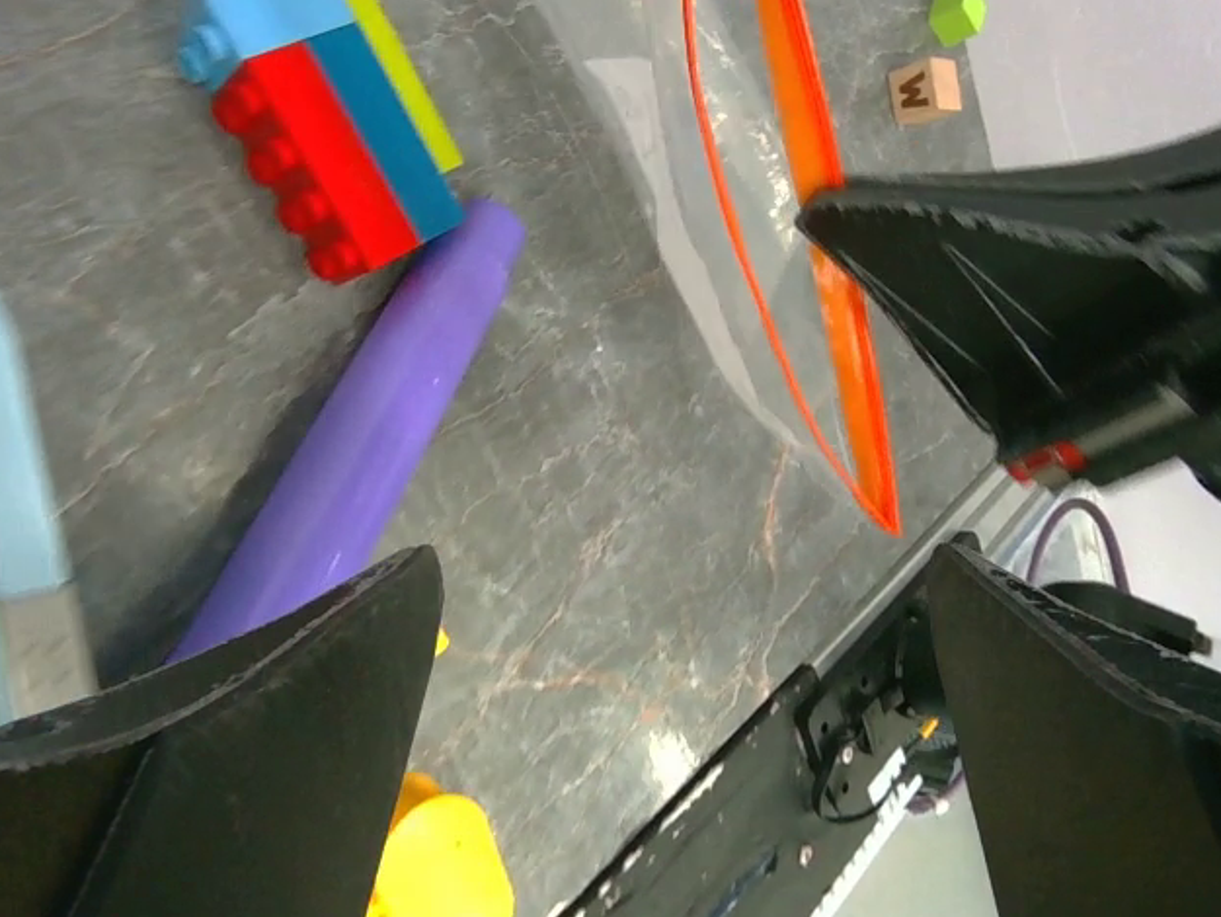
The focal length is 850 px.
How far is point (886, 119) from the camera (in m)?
0.503
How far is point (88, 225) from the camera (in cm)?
22.8
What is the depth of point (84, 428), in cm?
22.6
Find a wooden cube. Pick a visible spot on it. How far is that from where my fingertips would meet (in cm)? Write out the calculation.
Where the fingertips would meet: at (682, 568), depth: about 14.9 cm
Wooden cube: at (925, 88), depth: about 49.2 cm
Ahead = object depth - fingertip depth = 49.2 - 14.9 = 34.3 cm
Right of the fingertips: about 13.8 cm
Down from the fingertips: about -23.8 cm
Distance = sqrt(ahead^2 + right^2 + down^2) = sqrt(34.3^2 + 13.8^2 + (-23.8)^2) = 44.0 cm
